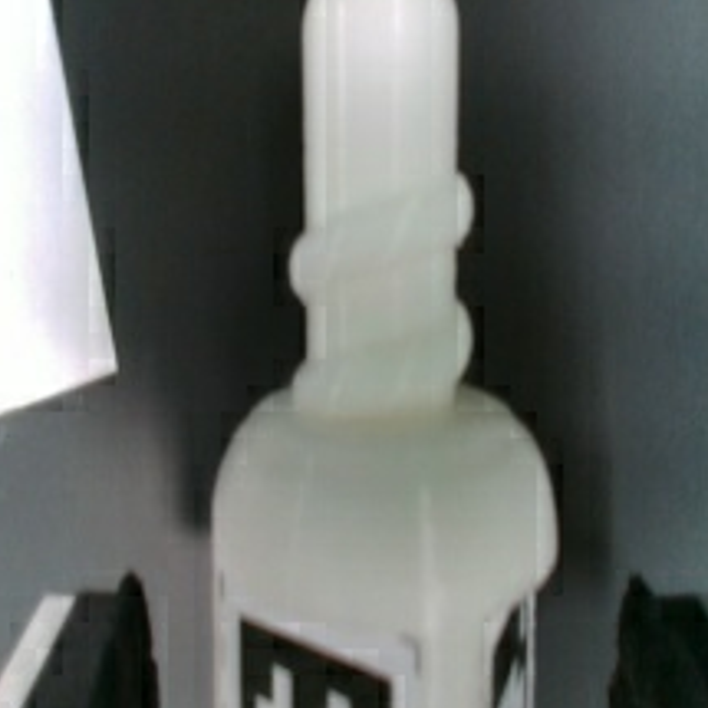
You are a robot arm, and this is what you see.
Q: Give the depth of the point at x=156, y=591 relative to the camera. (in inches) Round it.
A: 4 inches
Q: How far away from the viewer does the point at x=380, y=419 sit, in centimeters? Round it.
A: 6 centimeters
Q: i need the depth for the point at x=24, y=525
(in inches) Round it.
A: 4 inches
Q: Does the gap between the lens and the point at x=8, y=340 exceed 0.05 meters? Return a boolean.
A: true
